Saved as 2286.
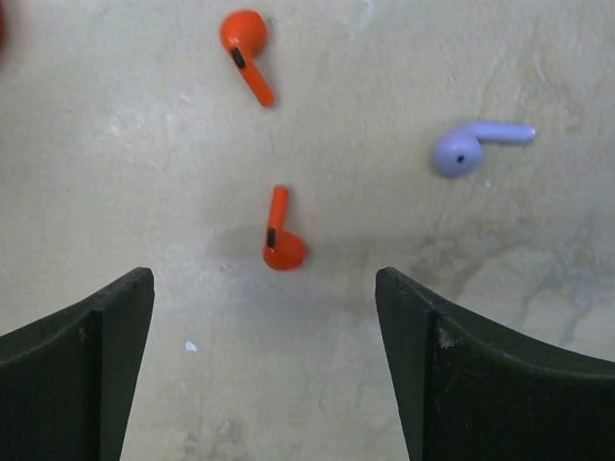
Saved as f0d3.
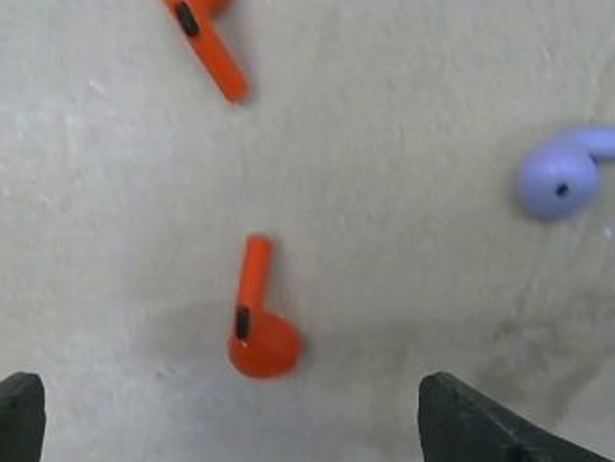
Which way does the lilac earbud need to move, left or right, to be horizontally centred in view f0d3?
left
